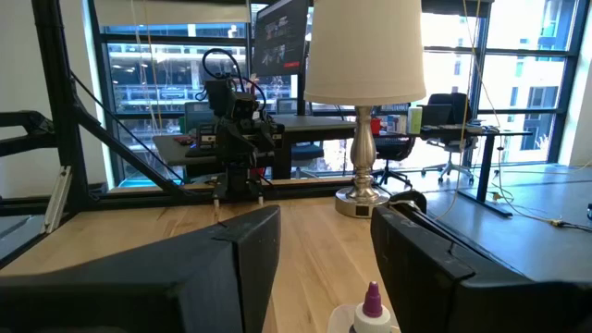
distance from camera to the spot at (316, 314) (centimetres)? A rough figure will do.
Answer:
Approximately 36 centimetres
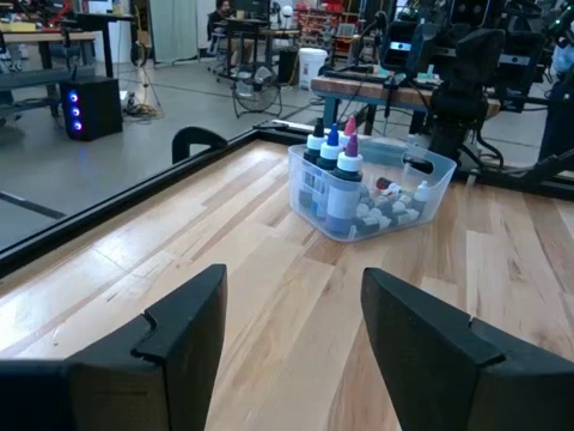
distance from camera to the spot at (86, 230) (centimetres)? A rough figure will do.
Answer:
Approximately 44 centimetres
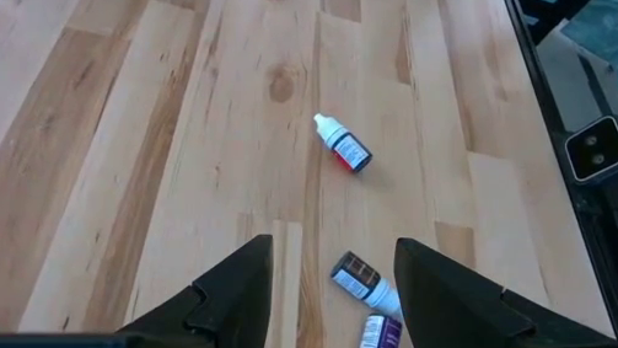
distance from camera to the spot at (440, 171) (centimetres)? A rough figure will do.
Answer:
Approximately 31 centimetres
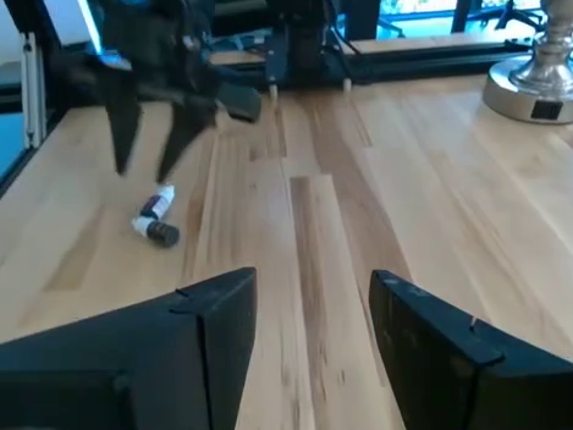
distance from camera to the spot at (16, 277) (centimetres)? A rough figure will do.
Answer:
Approximately 33 centimetres
